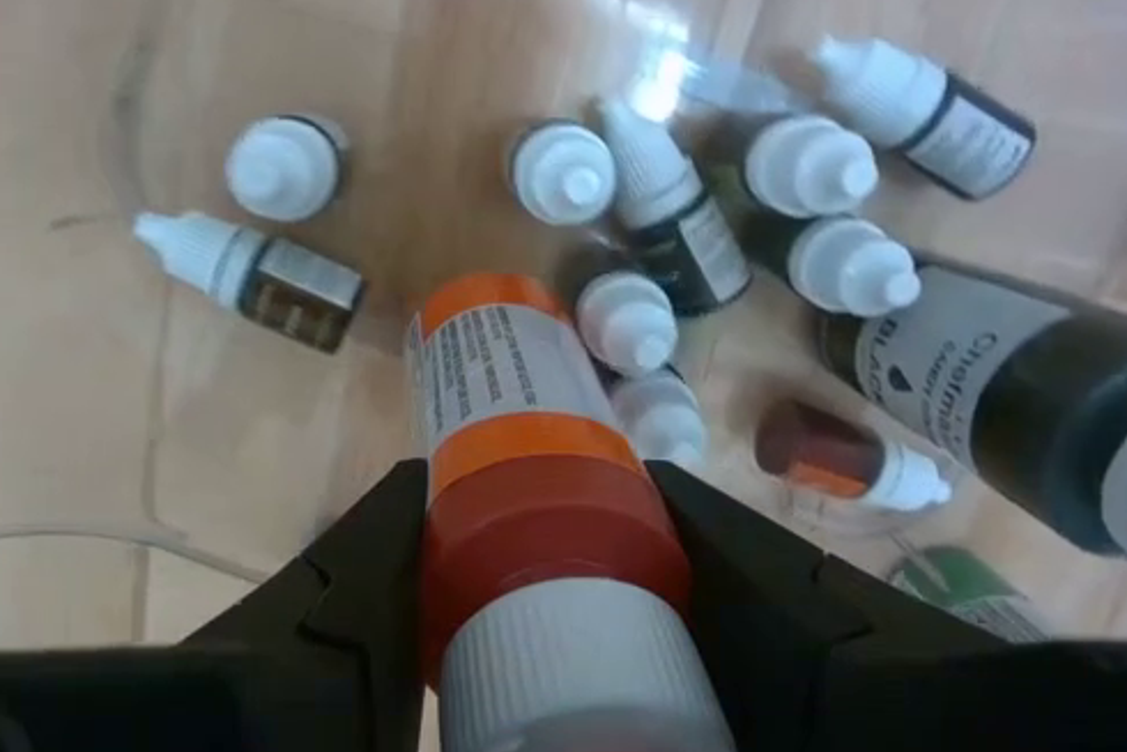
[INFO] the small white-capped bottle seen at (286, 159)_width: 20 millimeters
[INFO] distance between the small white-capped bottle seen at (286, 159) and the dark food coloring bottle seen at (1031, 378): 127 millimeters
